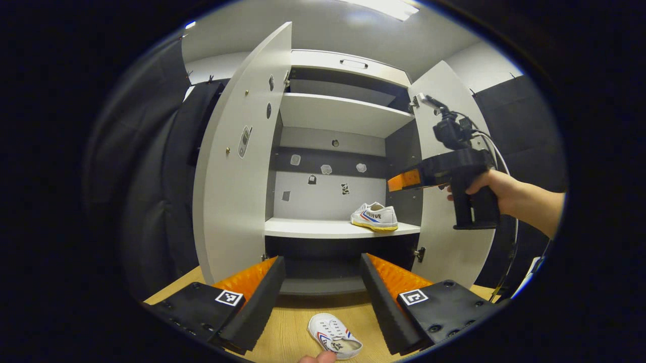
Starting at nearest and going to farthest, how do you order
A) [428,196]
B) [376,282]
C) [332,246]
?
[376,282] → [428,196] → [332,246]

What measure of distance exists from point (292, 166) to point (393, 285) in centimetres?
55.7

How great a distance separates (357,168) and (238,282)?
1.978 ft

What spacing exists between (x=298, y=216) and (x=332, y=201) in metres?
0.146

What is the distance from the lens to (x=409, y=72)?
16.78 inches

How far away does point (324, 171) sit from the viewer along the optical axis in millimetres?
612

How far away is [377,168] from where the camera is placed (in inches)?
25.30

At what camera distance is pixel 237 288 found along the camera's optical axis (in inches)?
2.99

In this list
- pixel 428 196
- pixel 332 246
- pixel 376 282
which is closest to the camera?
pixel 376 282

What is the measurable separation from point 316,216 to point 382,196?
0.295 meters

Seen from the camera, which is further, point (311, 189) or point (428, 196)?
point (311, 189)

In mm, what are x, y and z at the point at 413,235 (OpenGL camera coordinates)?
(284, -182, -418)

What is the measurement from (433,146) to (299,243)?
1.826 ft

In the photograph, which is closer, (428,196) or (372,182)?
(428,196)

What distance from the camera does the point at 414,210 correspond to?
0.436m

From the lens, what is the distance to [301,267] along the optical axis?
0.469 meters

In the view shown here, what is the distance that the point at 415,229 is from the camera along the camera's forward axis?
0.384m

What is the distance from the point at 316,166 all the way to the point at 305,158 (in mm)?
53

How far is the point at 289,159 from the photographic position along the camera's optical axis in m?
0.592

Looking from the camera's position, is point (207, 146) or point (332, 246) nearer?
point (207, 146)

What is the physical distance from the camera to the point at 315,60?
40.4 cm

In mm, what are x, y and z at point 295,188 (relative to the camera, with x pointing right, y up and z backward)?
(-95, -24, -595)

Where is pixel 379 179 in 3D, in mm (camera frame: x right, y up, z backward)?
(245, 19, -649)
